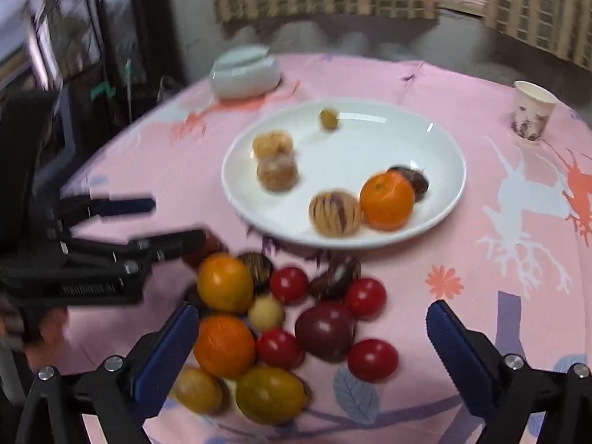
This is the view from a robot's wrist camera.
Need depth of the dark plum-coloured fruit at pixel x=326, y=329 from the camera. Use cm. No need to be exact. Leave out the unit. 16
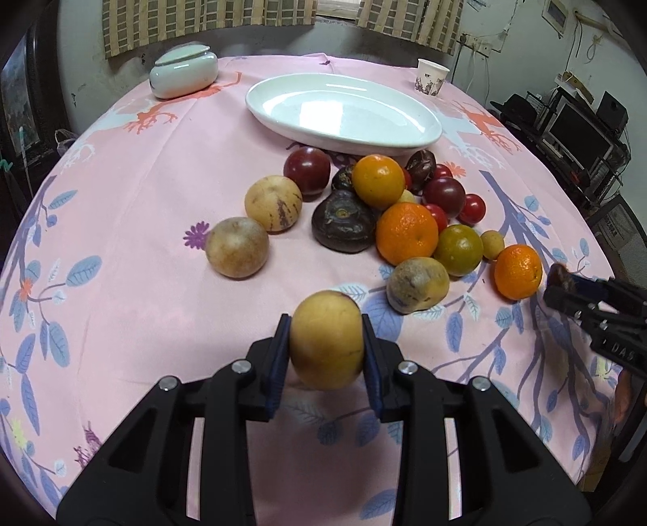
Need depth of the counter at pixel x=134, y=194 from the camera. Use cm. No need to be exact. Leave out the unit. 18
